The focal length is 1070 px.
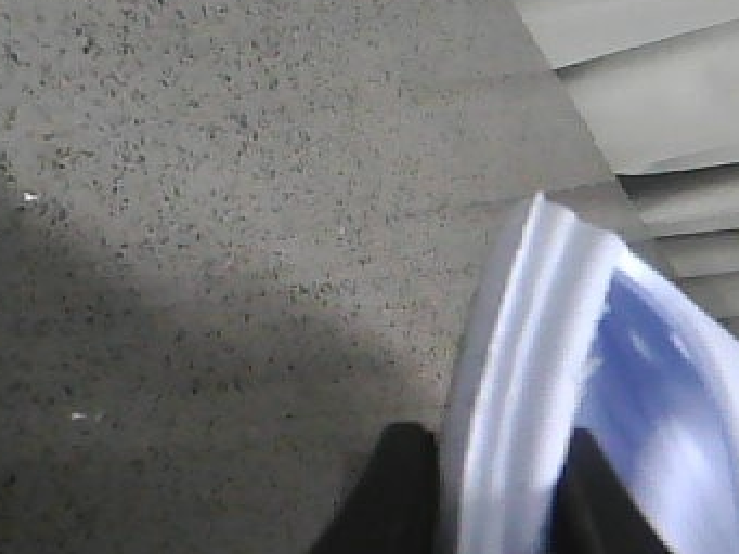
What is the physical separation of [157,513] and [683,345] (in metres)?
0.218

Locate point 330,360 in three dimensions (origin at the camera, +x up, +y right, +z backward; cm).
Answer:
(-3.3, -1.5, -43.5)

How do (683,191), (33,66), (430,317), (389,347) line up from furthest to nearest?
1. (683,191)
2. (430,317)
3. (389,347)
4. (33,66)

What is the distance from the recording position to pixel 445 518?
96 millimetres

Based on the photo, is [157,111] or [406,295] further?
[406,295]

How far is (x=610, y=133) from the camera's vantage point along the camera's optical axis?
83.0cm

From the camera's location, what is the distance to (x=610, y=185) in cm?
87.1

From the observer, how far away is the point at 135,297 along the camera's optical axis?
0.336m

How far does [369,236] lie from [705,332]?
326 millimetres

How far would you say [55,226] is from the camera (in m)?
0.310

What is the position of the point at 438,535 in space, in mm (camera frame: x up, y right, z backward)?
(-23, 6, -96)

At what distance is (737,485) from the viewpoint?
146 mm

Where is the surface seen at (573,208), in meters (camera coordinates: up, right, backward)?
(0.049, 0.148, -0.766)

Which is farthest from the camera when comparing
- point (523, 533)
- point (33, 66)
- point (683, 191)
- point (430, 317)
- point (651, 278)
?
point (683, 191)

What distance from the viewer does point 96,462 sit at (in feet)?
1.030

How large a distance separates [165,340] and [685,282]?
878mm

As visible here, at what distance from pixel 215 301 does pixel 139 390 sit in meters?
0.048

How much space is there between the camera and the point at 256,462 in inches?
15.09

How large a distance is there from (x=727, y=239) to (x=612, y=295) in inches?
37.40

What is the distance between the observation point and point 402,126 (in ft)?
1.702

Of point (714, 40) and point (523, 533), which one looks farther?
point (714, 40)

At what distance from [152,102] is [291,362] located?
0.113 meters

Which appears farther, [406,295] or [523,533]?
[406,295]
